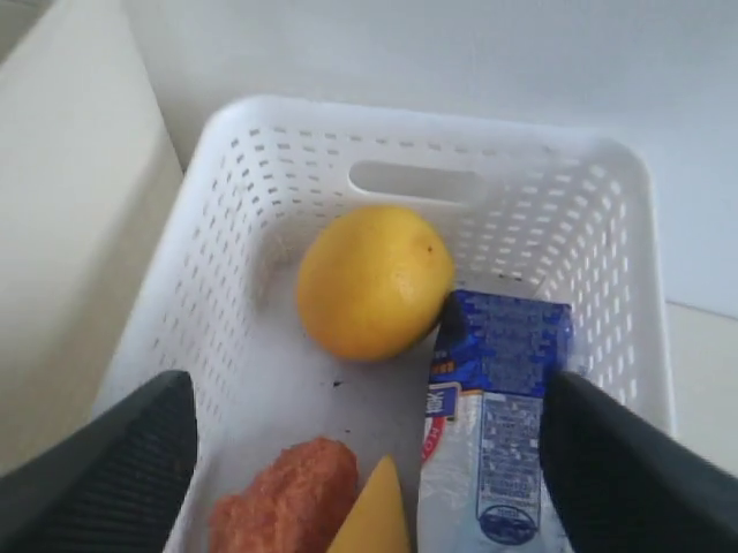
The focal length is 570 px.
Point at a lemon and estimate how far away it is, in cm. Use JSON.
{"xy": [375, 277], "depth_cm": 20.3}
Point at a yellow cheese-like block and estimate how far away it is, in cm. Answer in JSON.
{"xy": [375, 529], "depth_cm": 18.1}
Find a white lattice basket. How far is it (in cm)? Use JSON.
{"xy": [542, 210], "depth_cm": 21.3}
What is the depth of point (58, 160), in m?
0.157
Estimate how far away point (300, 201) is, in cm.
23.9
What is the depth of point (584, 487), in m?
0.096
